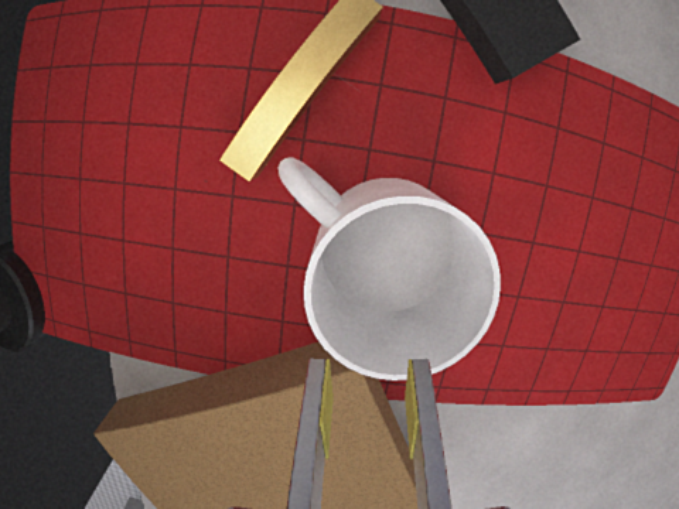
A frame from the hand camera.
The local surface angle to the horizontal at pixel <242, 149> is 0°.
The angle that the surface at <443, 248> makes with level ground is 0°.
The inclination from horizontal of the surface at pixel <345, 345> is 90°.
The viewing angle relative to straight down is 17°.
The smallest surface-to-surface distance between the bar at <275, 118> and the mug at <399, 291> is 16 millimetres.
